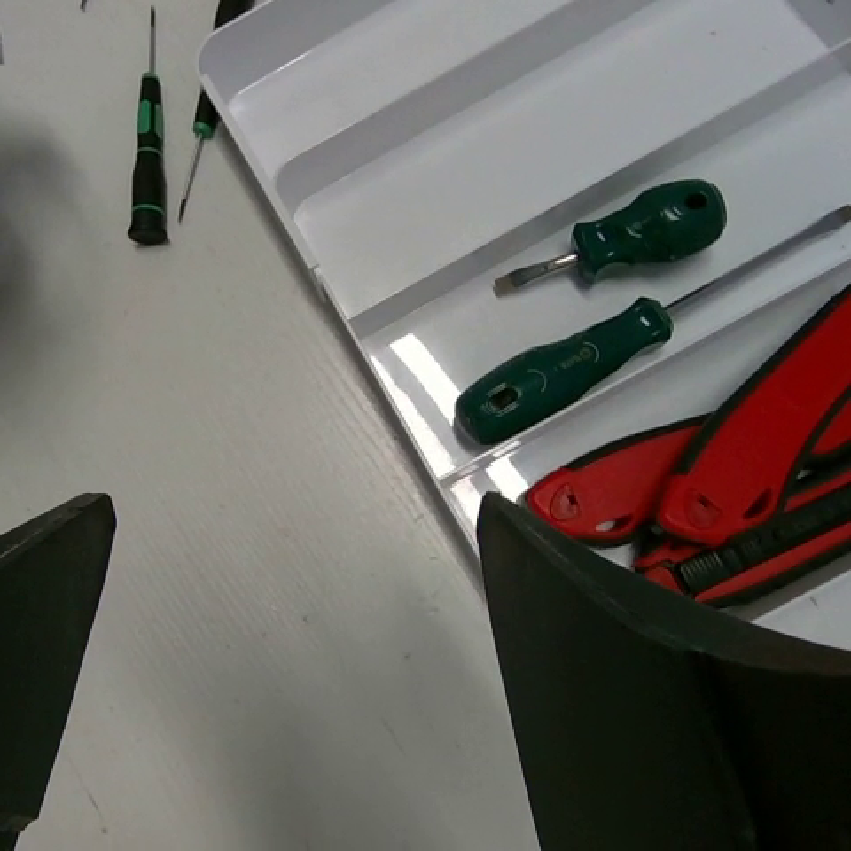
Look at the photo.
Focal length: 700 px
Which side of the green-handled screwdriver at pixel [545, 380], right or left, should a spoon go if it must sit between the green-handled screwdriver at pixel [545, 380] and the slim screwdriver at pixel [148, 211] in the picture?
Left.
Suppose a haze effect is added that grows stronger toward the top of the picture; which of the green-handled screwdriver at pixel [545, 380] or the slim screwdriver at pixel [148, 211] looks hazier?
The slim screwdriver.
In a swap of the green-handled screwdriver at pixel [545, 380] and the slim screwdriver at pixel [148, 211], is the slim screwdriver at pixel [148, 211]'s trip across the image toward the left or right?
Right.
